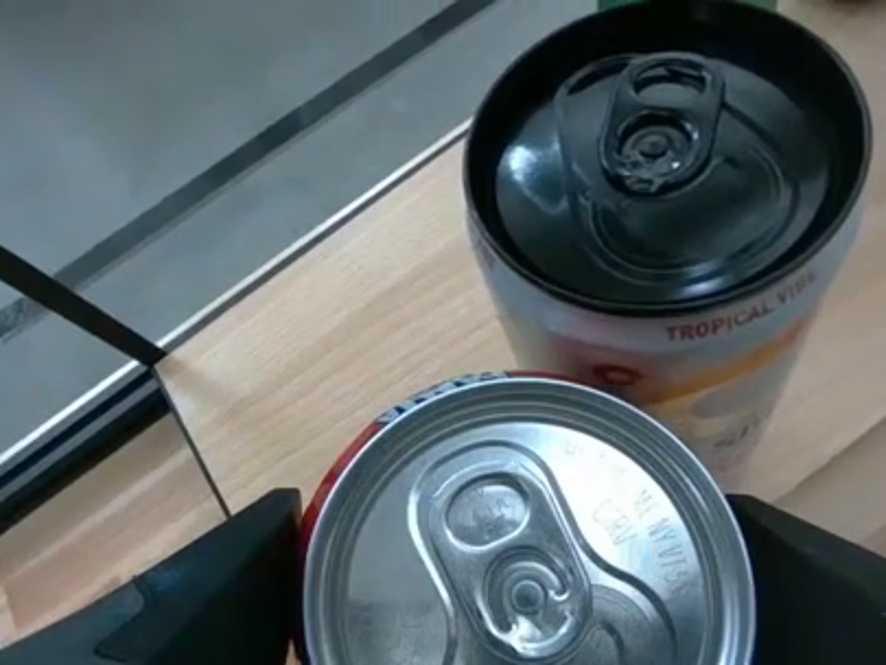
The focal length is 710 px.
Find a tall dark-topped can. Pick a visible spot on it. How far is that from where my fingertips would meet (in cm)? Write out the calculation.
Where the fingertips would meet: pixel (514, 524), depth ~ 11.0 cm
Tall dark-topped can: pixel (668, 145), depth ~ 9.9 cm
Forward = object depth - fingertip depth = 9.9 - 11.0 = -1.1 cm
Right of the fingertips ~ 2.1 cm
Down from the fingertips ~ -5.5 cm
Distance = sqrt(forward**2 + right**2 + down**2) = sqrt((-1.1)**2 + 2.1**2 + (-5.5)**2) = 6.0 cm
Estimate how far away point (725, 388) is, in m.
0.11
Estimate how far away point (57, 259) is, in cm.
160.5
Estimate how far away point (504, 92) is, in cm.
10.6
